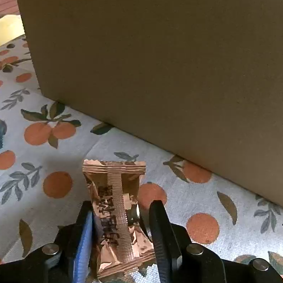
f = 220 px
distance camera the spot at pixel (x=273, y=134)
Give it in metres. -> 0.101 m.
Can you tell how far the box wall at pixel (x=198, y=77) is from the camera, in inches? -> 4.1 in.
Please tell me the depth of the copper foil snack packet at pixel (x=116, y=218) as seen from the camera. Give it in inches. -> 4.0 in.
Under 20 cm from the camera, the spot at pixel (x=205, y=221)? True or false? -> True.
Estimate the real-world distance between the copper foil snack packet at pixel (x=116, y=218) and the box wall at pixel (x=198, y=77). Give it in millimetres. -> 80 mm.
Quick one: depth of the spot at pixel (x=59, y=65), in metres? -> 0.153 m.
